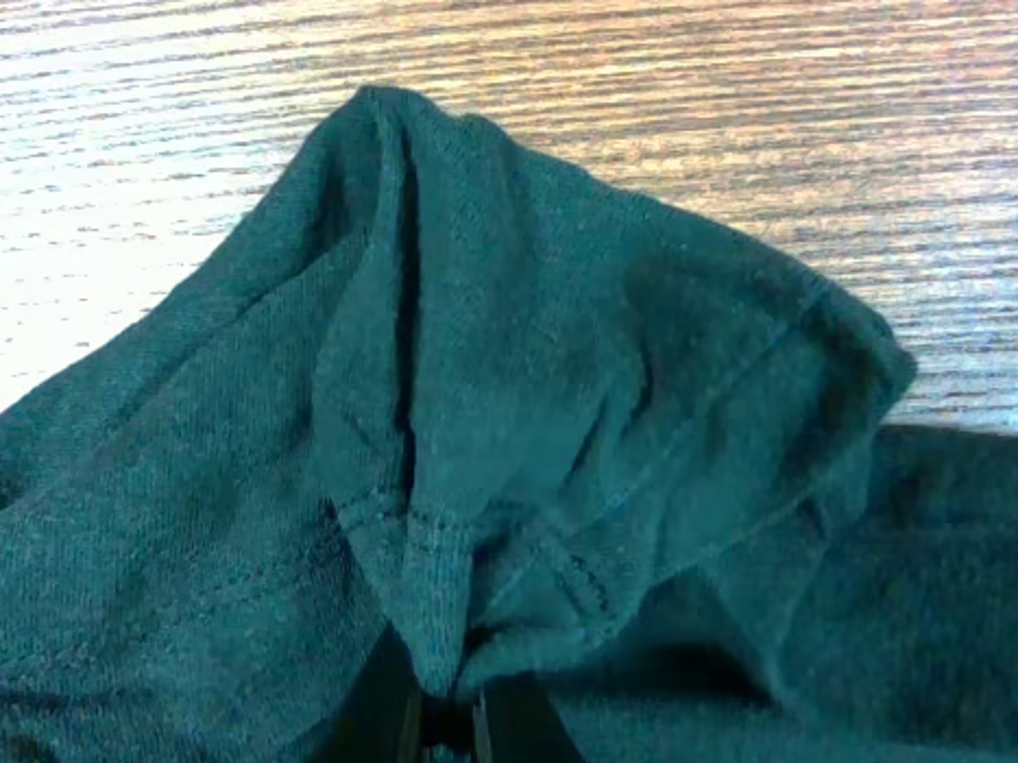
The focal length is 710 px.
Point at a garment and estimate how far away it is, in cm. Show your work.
Pixel: (485, 417)
Endpoints: (453, 118), (453, 698)
Apparent span = 698 - 118 = 580 px
True span ≈ 7.4 cm
Distance = focal length * true span / apparent span = 710 * 7.4 / 580 = 9.1 cm
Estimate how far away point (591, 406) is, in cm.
9.4
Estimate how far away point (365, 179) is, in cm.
9.8
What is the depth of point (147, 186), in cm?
10.6
